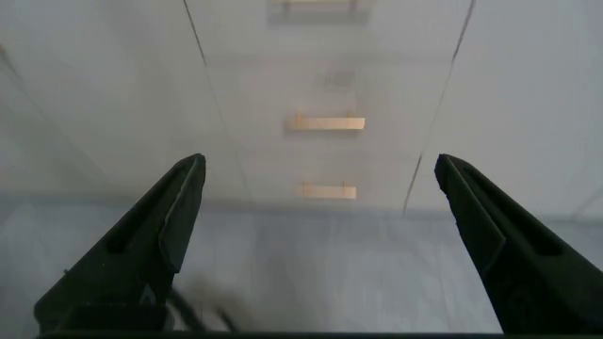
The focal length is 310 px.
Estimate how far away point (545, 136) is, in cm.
58.7
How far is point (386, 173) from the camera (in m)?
0.725
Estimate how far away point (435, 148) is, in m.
0.644
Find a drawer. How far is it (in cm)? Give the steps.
Pixel: (250, 27)
Edge pixels: (197, 30), (460, 30)
Apparent size = 460 - 197 = 263 px
True size ≈ 39.0 cm
Depth = focal length · true size / apparent size = 310 · 39.0 / 263 = 46.0 cm
